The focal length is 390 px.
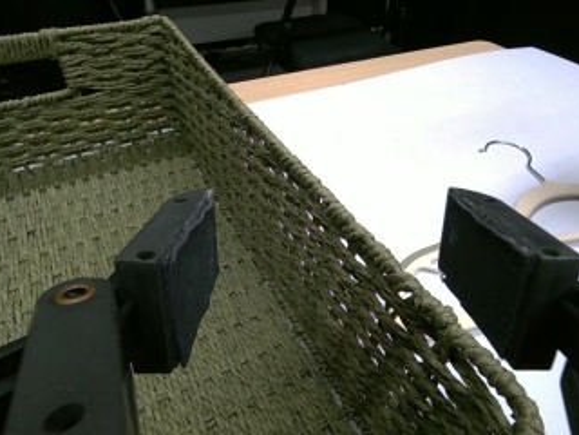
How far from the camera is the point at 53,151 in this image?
367 millimetres

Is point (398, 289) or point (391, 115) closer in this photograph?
point (398, 289)

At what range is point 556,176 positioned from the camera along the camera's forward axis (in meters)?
0.391

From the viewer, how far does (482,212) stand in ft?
0.300

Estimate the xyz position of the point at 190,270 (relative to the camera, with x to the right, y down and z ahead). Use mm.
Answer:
(-21, 12, 87)

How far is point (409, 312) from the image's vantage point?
14.0cm

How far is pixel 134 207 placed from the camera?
1.096ft

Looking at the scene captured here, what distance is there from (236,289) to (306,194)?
11.4cm

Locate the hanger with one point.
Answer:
(556, 193)

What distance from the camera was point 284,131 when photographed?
43.6cm

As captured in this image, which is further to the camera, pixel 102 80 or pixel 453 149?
pixel 453 149

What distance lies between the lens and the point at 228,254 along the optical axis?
29.6 centimetres

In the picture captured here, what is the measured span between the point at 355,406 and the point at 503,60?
0.617 meters

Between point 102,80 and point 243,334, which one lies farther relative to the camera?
point 102,80

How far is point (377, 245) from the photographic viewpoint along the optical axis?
5.96 inches

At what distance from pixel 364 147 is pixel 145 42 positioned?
0.231 meters

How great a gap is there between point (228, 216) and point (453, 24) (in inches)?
61.43

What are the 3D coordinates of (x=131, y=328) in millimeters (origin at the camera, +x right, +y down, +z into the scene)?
(-29, 20, 73)
